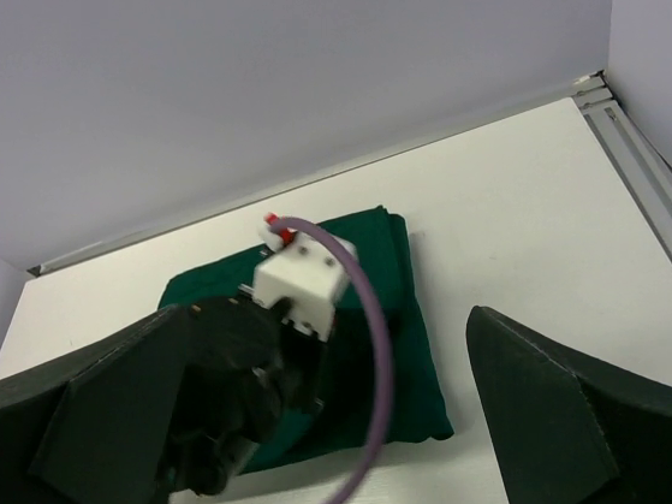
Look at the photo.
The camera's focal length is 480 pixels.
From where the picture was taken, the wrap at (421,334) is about 53 centimeters away.
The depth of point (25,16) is 59 centimeters.
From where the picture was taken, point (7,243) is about 97 centimeters away.
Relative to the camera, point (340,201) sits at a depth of 76 centimeters.
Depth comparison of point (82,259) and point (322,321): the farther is point (82,259).
